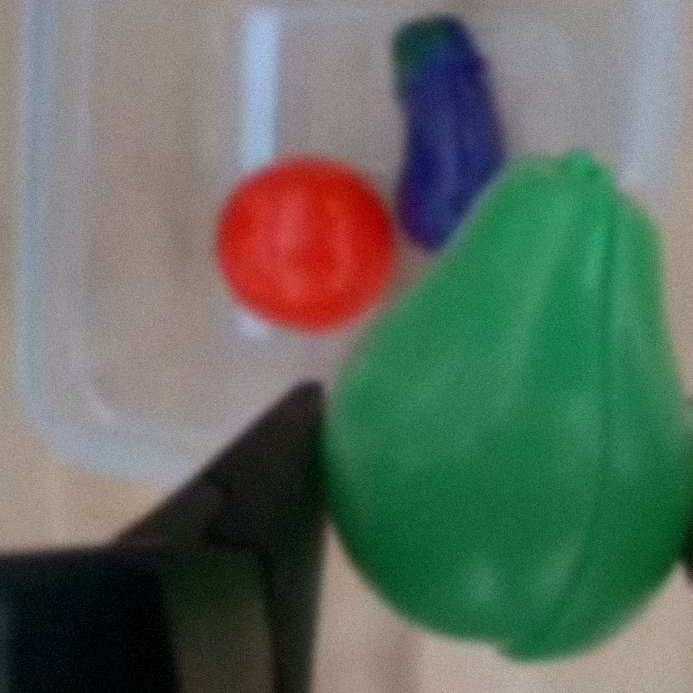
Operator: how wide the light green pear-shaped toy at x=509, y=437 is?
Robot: 45mm
